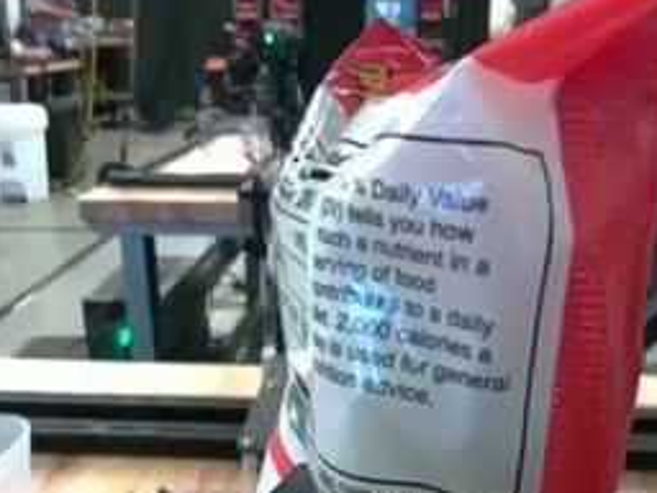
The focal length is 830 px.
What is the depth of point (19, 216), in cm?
517.2
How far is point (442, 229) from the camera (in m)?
0.070
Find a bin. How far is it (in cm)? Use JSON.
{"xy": [8, 121], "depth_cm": 545.4}
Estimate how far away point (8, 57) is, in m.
5.465
